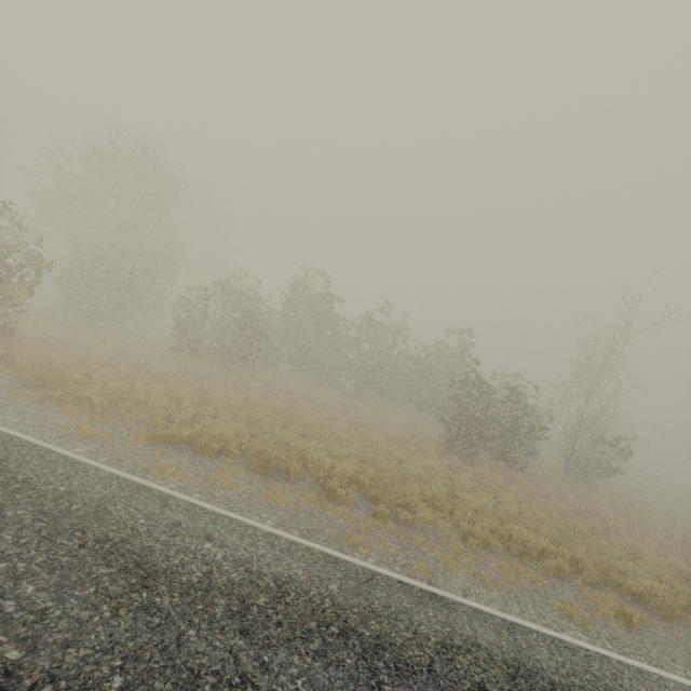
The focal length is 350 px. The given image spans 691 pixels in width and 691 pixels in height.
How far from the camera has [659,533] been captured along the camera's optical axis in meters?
13.3

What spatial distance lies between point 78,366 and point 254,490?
7.83m

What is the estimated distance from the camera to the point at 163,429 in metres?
8.25

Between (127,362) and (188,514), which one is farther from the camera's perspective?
(127,362)

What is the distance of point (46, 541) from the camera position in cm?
412

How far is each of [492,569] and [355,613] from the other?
4363 millimetres

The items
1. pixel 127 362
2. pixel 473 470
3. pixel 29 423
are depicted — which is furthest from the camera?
pixel 473 470

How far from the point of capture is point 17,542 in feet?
13.0

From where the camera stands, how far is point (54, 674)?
285cm

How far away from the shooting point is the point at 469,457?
643 inches

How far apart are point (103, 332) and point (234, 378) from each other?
268 inches

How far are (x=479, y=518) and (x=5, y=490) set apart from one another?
1015cm

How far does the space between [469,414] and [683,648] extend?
10.7 meters

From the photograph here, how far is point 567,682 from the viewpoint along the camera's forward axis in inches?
185

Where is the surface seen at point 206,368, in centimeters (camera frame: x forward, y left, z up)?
(1655, 664, -111)

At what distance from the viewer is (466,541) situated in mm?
8422

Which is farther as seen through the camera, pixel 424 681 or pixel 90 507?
pixel 90 507

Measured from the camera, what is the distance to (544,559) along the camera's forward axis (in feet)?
28.5

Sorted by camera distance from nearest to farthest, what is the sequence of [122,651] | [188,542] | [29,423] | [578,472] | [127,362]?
[122,651]
[188,542]
[29,423]
[127,362]
[578,472]

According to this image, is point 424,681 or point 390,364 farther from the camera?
point 390,364

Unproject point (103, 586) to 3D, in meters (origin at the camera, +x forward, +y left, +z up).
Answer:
(3.77, 2.65, -2.64)

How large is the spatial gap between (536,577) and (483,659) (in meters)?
4.14
